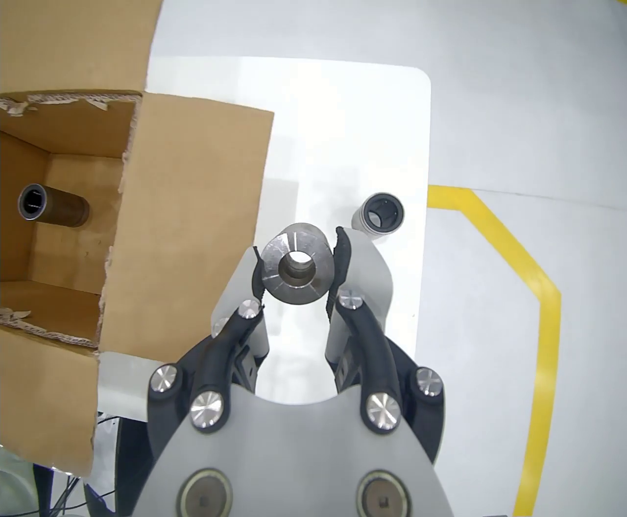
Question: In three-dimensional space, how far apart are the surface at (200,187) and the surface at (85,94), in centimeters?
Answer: 15.7 centimeters.

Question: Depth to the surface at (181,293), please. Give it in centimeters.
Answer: 19.2 centimeters.

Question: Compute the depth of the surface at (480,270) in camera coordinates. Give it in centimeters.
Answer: 91.2 centimeters.

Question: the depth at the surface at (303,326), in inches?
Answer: 13.5 inches.

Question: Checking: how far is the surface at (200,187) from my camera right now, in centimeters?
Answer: 19.6 centimeters.

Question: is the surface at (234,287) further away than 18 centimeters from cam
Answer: No.

